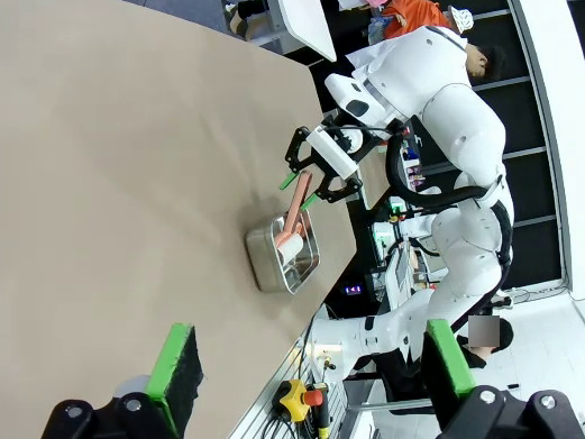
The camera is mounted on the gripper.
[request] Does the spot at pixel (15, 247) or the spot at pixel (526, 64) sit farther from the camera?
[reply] spot at pixel (526, 64)
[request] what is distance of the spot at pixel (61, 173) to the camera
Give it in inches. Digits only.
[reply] 13.6
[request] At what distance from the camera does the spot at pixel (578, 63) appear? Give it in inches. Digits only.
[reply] 133.5
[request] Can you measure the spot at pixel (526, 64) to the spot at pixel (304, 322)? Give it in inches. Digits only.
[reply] 174.0
